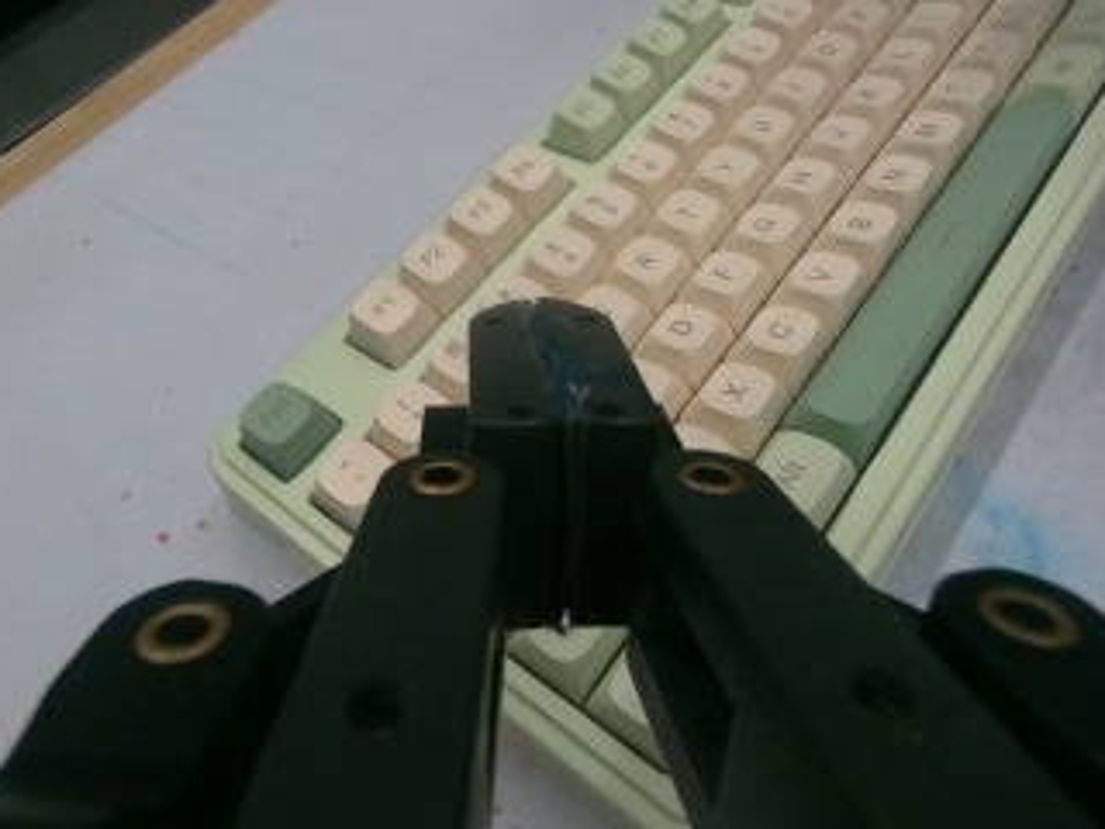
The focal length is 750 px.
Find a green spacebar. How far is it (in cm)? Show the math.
Location: (861, 385)
Endpoints: (903, 250), (973, 294)
Size in the image = sqrt((973 - 903)**2 + (294 - 250)**2) = 83 px
Real size ~ 1.8 cm
Depth = focal length * real size / size in the image = 750 * 1.8 / 83 = 16.3 cm
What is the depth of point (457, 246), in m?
0.193
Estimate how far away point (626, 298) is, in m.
0.179
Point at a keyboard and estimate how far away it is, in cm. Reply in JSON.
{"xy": [806, 181], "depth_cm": 18.7}
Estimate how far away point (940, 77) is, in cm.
19.9
